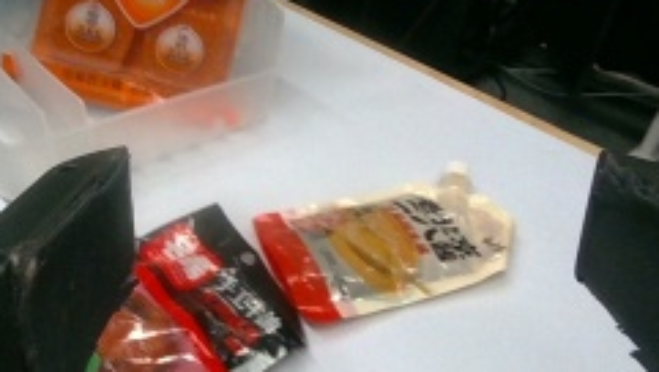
Q1. what depth is pixel (x=441, y=190) at
Tell me briefly.
A1. Pixel (x=441, y=190) has a depth from the camera of 41.7 cm.

Q2. Is pixel (x=540, y=50) more distant from the camera than 300 cm?
A2. no

Q3. How far do you reckon pixel (x=641, y=77) is from pixel (x=449, y=132)? Tell me briefly.
A3. The estimated distance from pixel (x=449, y=132) to pixel (x=641, y=77) is 176.8 cm.

Q4. Tell me the distance between the camera and pixel (x=113, y=329). Tell me briefly.
A4. The photo places pixel (x=113, y=329) at a depth of 27.5 cm.

